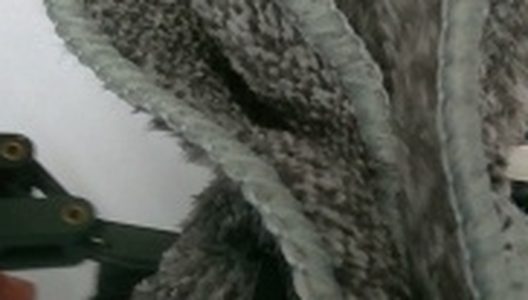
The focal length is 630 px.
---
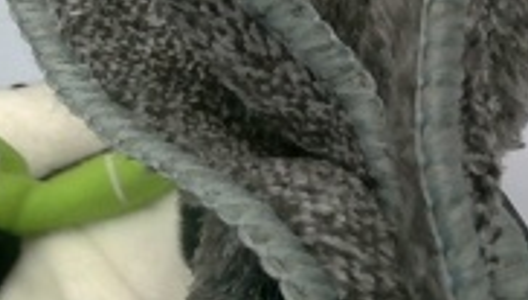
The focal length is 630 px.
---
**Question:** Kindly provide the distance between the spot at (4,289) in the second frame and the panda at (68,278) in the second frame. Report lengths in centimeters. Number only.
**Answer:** 1.9

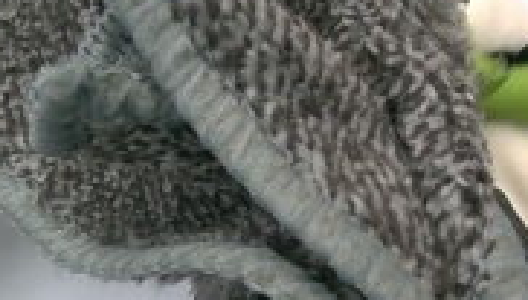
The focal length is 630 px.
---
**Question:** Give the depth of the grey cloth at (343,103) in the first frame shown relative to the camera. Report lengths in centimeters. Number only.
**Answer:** 8.7

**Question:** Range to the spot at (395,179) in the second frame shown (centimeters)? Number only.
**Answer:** 8.0

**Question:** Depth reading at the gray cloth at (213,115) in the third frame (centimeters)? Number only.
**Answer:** 7.7

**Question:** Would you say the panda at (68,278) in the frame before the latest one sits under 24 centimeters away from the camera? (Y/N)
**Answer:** Y

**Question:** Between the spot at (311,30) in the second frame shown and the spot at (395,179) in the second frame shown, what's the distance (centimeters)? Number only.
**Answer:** 2.2

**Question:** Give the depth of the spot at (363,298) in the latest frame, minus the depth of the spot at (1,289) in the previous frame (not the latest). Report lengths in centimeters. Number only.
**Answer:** -10.8

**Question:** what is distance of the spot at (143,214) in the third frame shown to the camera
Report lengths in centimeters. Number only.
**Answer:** 9.5

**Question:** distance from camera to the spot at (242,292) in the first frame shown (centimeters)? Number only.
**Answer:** 9.4

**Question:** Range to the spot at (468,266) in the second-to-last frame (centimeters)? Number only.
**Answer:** 7.0

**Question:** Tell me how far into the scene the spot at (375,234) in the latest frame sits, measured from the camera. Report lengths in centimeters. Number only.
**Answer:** 7.4

